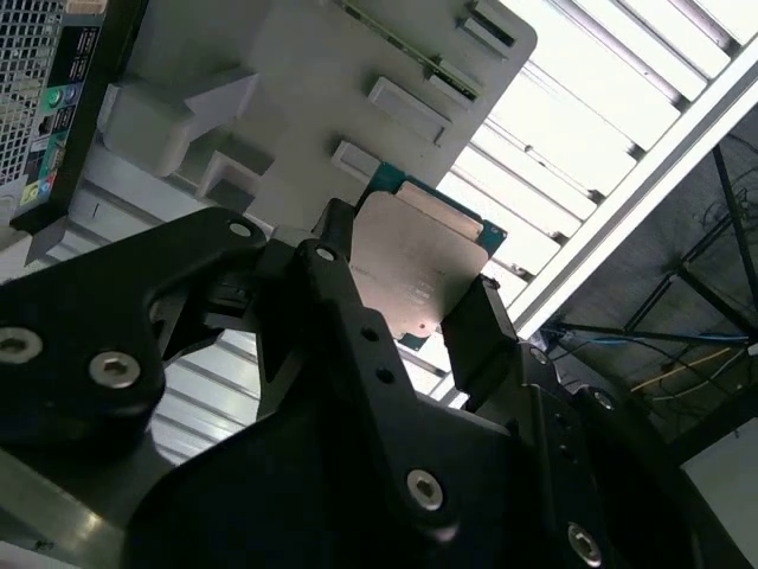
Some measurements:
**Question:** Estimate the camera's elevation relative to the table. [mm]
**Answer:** About 331 mm

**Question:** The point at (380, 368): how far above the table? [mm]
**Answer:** About 269 mm

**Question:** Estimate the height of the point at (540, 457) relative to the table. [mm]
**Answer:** About 276 mm

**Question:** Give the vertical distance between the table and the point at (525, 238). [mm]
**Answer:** About 0 mm

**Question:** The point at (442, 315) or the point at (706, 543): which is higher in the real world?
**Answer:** The point at (706, 543)

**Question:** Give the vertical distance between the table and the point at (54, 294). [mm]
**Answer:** About 272 mm

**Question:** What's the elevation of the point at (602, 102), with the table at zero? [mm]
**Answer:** About 0 mm

